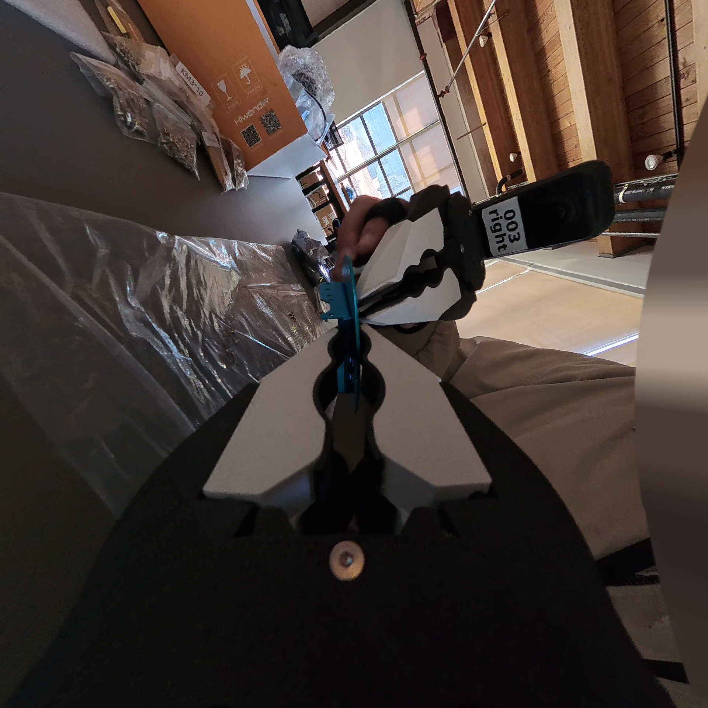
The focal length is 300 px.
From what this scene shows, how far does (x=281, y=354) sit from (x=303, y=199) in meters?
0.509

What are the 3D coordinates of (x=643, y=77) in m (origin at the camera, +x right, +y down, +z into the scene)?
(2.483, -2.369, 2.546)

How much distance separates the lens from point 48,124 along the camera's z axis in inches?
5.04

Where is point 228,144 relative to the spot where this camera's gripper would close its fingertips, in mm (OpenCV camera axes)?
(-119, -184, 129)

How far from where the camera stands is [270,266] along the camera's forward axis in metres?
0.300

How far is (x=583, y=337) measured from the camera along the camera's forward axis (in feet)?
8.479

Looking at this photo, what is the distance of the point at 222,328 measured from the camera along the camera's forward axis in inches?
7.26

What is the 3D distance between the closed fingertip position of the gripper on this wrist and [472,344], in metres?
0.292

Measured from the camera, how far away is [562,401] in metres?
0.310

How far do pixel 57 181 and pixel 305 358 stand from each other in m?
0.127

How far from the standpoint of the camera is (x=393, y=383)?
9.5 centimetres

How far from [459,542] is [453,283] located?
0.182m

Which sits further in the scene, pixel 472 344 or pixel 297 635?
pixel 472 344

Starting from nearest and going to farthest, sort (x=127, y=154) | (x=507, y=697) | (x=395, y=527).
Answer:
(x=507, y=697) → (x=127, y=154) → (x=395, y=527)

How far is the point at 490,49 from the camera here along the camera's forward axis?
420.2 centimetres

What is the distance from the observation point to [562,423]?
0.295 metres

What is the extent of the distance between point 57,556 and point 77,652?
5.2 cm

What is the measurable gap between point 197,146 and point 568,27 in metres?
4.180

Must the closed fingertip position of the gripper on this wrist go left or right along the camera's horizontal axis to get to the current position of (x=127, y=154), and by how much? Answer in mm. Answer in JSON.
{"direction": "left", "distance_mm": 128}

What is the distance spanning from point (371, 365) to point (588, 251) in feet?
15.937

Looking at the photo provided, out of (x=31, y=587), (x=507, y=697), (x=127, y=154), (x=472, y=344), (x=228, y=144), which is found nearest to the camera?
(x=507, y=697)

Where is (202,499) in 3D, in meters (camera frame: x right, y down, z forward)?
(-0.032, 0.031, 0.063)

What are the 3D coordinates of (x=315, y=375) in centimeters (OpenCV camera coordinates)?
(-1.3, 0.7, 9.7)

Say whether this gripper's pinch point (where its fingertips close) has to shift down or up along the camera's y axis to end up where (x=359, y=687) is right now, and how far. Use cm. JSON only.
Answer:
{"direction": "down", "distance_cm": 5.7}

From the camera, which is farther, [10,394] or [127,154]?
[127,154]

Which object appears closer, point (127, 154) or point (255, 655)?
point (255, 655)

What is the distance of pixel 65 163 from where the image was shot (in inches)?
5.05
